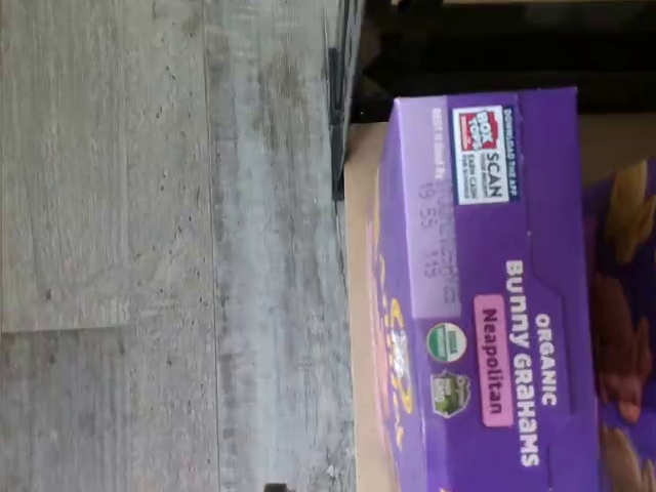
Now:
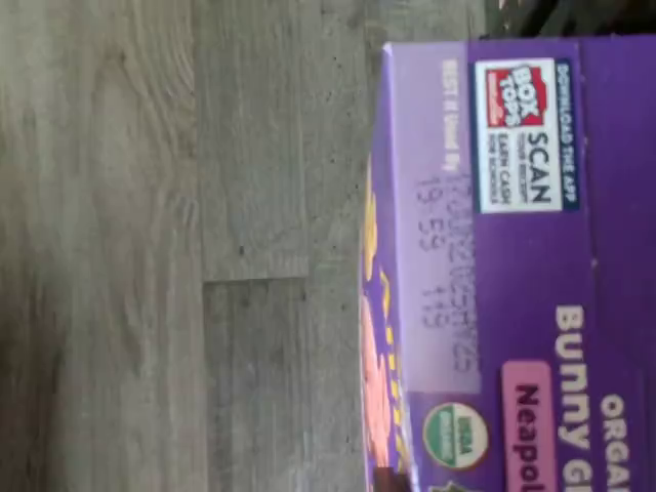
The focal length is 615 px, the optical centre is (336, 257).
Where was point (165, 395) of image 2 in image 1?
out of view
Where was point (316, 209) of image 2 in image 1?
[140, 245]
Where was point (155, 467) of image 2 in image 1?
out of view
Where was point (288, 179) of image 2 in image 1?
[108, 209]
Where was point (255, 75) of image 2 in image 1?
[72, 85]
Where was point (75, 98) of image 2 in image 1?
out of view
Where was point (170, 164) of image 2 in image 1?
out of view
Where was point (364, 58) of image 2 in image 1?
[202, 69]
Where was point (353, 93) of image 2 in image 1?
[188, 109]
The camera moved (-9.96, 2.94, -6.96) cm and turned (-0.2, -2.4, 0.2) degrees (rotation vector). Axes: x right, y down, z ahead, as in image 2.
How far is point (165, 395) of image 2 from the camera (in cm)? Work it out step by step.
Match in image 1: out of view, so can't triangulate
Depth ≈ 48.6 cm
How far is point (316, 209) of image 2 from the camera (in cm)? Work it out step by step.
Match in image 1: (140, 245)
Lens distortion: small
Without the rotation = (140, 245) rotated by (0.2, 2.4, -0.2) degrees = (168, 244)
Parallax in x = 168 - 316 = -148 px
Pixels from centre = 168 - 336 = -168 px
Depth = (focal length · move right - pixels from centre · move ahead) / parallax = (615 · (-9.96) - (-168) · (-6.96)) / (-148) = (-6125.4 - 1169.28) / (-148) = -7294.68 / (-148) = 49.3 cm
